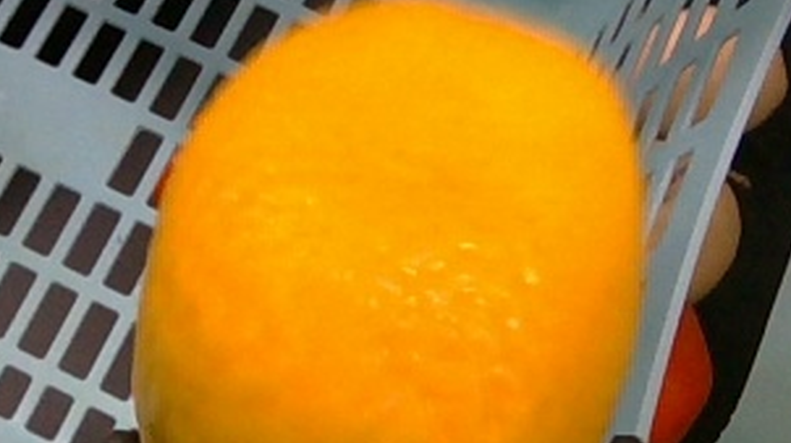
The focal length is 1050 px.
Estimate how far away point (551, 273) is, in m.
0.092
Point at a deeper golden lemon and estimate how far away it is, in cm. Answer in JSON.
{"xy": [394, 289], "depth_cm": 8.9}
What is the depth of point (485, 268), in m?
0.091
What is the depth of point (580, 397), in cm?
9.2
